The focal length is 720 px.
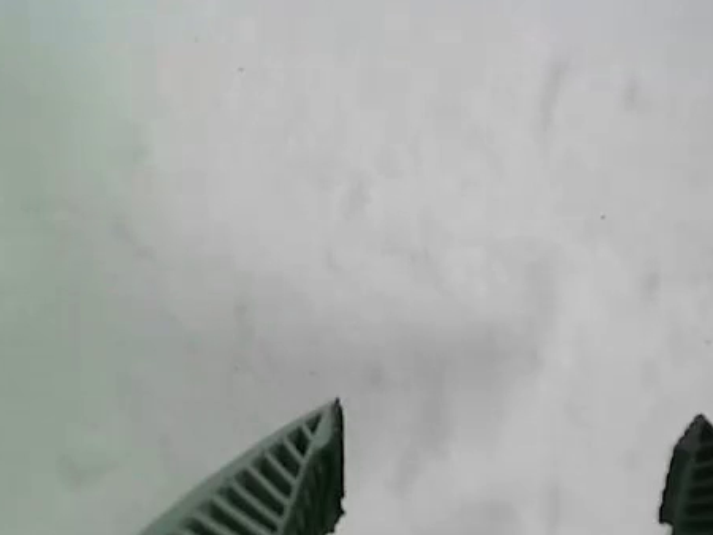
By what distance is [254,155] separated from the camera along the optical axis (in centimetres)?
15.8

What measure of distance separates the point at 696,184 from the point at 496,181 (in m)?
0.041

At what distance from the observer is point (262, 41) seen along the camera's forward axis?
161 mm

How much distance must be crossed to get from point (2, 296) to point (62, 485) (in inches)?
1.70

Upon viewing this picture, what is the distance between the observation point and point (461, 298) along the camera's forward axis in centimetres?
15.1

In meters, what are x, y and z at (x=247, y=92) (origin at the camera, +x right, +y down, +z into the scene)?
(-0.024, -0.038, 0.160)

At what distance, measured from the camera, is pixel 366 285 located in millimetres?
153

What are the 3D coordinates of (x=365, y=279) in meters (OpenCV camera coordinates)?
(0.002, 0.003, 0.153)

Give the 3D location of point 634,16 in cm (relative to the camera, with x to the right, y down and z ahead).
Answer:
(5.9, -5.3, 15.4)

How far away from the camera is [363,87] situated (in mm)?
158

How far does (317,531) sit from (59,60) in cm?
12.0

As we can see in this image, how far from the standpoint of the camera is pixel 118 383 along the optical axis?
15.6 cm

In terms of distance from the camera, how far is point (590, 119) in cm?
15.2

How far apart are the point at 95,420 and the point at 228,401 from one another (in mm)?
29

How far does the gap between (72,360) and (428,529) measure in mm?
84

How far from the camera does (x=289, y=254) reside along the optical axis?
15.5cm

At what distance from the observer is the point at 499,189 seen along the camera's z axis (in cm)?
15.3

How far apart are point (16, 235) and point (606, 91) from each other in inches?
5.18
